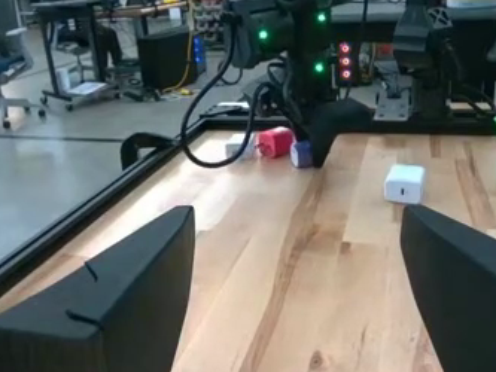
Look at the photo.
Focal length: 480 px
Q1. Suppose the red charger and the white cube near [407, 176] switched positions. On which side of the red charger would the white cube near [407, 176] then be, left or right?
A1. left

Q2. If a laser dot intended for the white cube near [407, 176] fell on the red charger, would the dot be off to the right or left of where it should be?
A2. left

